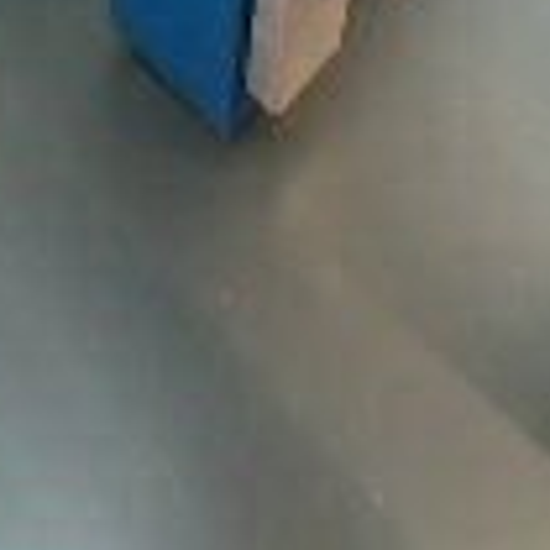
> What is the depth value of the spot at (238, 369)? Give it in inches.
It's 5.2 in away.
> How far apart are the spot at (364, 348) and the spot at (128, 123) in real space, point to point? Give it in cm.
roughly 5.2 cm
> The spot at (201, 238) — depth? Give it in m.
The depth is 0.142 m.
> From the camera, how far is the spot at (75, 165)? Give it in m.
Around 0.145 m.
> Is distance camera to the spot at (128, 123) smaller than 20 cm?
yes
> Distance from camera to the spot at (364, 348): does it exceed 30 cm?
no
